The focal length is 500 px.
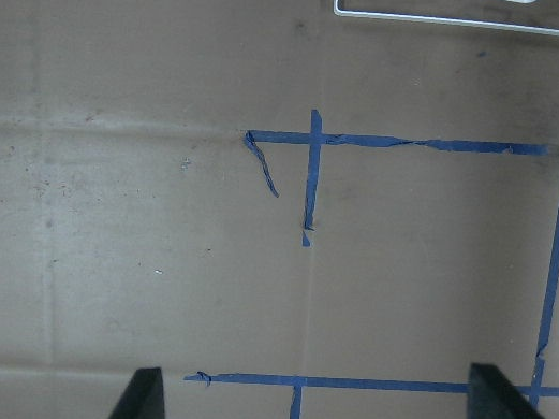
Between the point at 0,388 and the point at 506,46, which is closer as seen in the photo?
the point at 506,46

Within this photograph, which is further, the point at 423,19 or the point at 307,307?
the point at 307,307

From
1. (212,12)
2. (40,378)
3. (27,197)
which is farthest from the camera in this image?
(40,378)

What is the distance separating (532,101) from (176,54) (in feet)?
1.068

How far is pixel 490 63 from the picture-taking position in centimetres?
44.7

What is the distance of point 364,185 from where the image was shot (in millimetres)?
467

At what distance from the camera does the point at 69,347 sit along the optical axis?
0.495m

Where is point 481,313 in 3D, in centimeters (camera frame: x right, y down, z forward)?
(19.7, 10.1, 49.2)

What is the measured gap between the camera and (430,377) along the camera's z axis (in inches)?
19.87

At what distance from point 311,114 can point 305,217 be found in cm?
9.6

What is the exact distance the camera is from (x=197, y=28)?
0.438 metres

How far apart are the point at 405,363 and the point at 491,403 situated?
39.1 centimetres

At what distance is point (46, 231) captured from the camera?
0.472m

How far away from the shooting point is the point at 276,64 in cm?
44.5

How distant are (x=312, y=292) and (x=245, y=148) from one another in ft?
0.503

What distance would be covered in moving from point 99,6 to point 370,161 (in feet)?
0.915

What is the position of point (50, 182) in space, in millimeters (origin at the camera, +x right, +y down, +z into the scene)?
(-213, -26, 463)

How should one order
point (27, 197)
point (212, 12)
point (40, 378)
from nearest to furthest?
1. point (212, 12)
2. point (27, 197)
3. point (40, 378)

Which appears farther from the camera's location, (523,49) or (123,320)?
(123,320)

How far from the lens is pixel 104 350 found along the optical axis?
0.496m

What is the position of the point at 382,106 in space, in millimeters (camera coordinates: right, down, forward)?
(94, -93, 453)

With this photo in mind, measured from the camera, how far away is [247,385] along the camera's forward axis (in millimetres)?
504

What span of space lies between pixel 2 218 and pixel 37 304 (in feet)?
0.293
